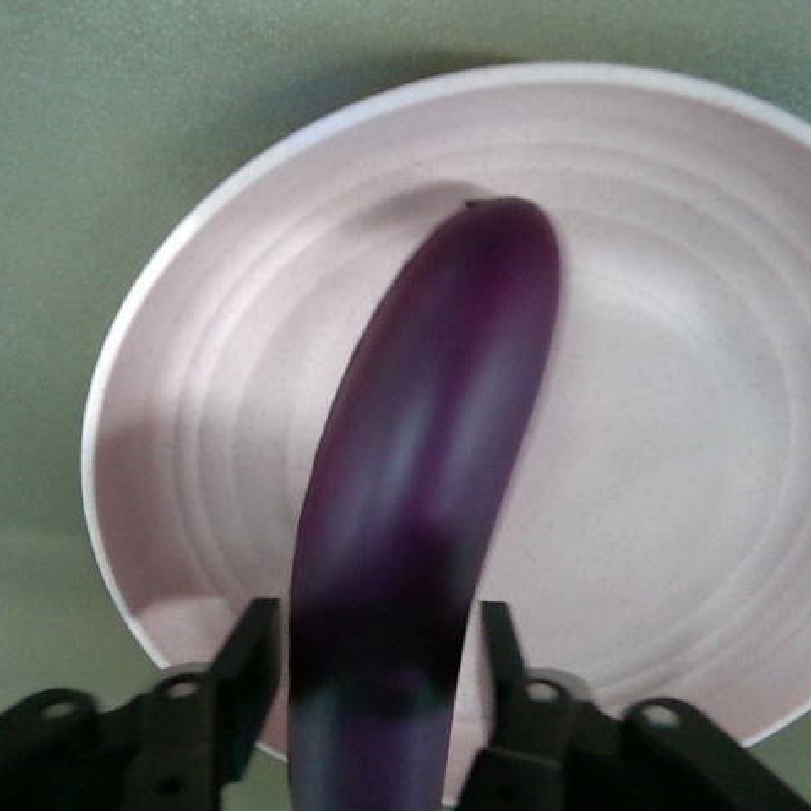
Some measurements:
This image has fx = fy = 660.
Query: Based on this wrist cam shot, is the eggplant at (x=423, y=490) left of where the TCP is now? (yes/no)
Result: No
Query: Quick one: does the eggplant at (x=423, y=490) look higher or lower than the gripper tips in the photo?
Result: Higher
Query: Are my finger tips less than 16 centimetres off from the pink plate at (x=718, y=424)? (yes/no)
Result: Yes
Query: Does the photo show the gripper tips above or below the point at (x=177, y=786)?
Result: Above
